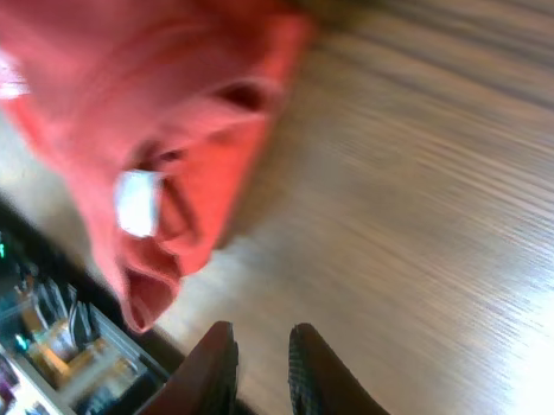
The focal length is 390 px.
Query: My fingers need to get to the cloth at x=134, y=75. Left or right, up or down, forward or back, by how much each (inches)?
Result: To get to the cloth at x=134, y=75: 1.7 in to the left, 2.2 in up and 2.4 in forward.
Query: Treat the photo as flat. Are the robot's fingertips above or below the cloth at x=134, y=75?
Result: In the photo, the robot's fingertips are below the cloth at x=134, y=75.
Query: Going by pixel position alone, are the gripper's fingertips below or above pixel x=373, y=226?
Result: In the picture, the gripper's fingertips are below pixel x=373, y=226.
